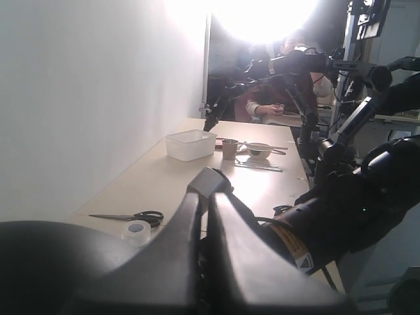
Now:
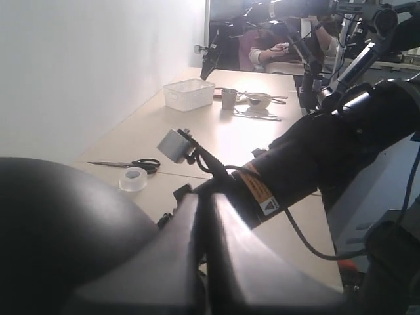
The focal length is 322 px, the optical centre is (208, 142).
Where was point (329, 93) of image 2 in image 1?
[330, 145]
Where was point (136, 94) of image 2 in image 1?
[138, 145]
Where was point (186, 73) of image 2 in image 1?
[185, 123]
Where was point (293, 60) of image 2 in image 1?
[288, 112]
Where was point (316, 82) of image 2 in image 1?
[314, 133]
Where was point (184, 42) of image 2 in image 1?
[184, 95]
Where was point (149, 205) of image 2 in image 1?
hidden
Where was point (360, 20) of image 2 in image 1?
[357, 77]
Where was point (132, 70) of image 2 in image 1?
[135, 121]
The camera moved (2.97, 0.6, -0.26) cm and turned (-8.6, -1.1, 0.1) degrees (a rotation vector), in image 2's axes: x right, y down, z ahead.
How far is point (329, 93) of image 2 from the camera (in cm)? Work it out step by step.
In image 1: (330, 145)
Lens distortion: small
With the camera's turn undone = (330, 145) rotated by (8.6, 1.1, -0.1) degrees = (338, 96)
Disparity in x = 338 - 329 = 9 px, too small to triangulate
Depth: about 99.9 cm
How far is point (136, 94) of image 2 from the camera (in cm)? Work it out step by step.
In image 1: (138, 145)
Lens distortion: small
With the camera's turn undone = (138, 145) rotated by (8.6, 1.1, -0.1) degrees = (144, 97)
Disparity in x = 144 - 136 = 8 px, too small to triangulate
Depth: about 120.7 cm
